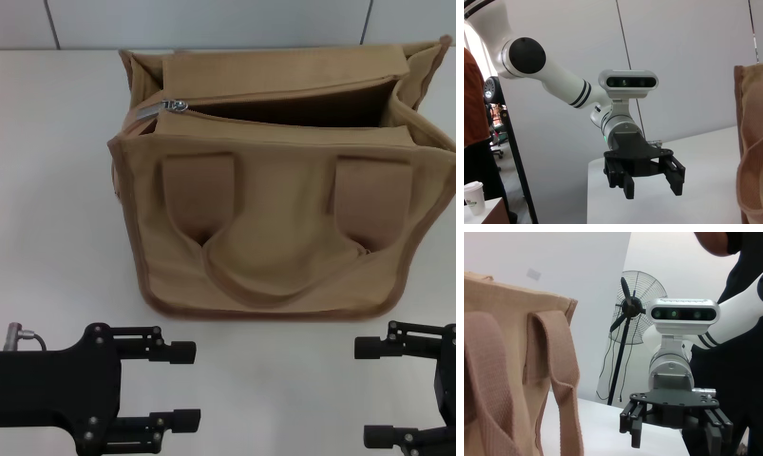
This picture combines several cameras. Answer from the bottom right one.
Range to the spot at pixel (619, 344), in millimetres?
Depth: 2859 millimetres.
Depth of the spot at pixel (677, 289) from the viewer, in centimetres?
It's 261.0 centimetres away.
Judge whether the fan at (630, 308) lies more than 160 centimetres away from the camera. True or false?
True.
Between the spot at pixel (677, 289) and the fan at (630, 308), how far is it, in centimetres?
Close to 37.2 centimetres.
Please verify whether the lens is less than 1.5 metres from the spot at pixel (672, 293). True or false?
False.
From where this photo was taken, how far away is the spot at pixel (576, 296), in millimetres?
Its depth is about 831 millimetres.
